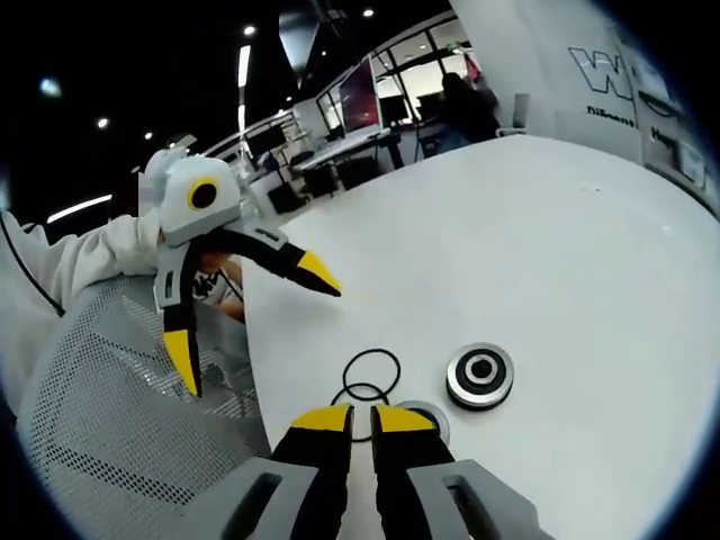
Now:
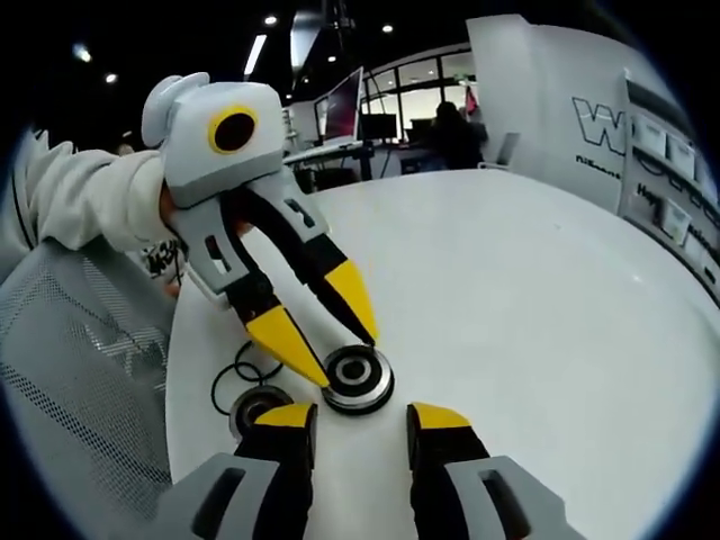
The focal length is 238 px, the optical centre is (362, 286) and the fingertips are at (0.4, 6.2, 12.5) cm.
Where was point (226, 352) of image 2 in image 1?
[330, 375]
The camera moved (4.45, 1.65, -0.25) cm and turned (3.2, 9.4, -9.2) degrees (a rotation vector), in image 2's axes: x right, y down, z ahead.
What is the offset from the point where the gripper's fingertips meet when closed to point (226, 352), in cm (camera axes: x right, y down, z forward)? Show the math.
In image 1: (330, 375)
Lens distortion: too large to triangulate
Estimated depth: about 16.5 cm
Right of the camera: about -11.0 cm
Down from the camera: about 5.3 cm
Offset = (right, down, depth) - fingertips = (-11.0, 5.3, 16.5) - (0.4, 6.2, 12.5) = (-11.4, -0.9, 4.0) cm
Between the fingers? no
